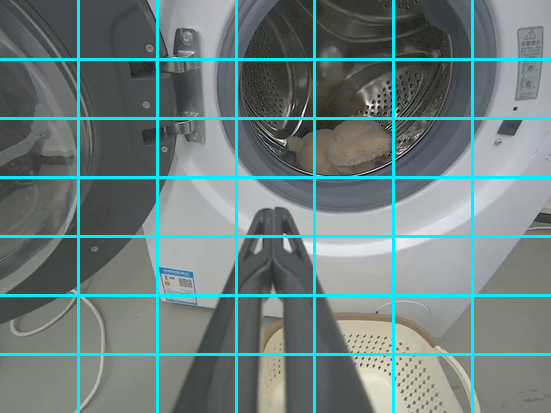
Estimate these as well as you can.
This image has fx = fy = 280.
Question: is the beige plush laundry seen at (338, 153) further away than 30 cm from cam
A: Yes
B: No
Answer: A

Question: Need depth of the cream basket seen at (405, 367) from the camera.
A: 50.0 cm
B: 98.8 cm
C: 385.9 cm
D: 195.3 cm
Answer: A

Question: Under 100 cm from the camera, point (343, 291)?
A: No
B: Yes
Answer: B

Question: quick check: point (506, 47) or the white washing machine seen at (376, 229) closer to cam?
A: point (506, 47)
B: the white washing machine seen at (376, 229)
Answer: A

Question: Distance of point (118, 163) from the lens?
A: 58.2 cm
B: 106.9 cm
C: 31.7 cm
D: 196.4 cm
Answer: C

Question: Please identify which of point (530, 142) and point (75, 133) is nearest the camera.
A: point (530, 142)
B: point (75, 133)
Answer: B

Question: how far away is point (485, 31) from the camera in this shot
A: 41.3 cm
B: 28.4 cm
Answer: B

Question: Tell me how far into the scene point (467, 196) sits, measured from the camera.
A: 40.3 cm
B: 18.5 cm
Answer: A

